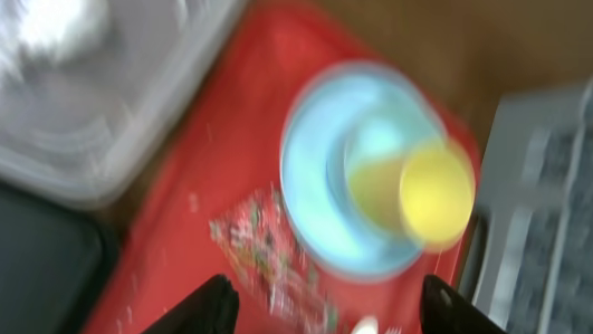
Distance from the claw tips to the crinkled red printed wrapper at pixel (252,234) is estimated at 19.4cm.
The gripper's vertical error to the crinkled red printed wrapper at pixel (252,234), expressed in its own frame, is 9.9cm down.
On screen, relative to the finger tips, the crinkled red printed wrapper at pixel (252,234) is higher.
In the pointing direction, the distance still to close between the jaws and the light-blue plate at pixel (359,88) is 25.6cm.
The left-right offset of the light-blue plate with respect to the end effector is 2.8cm to the right.
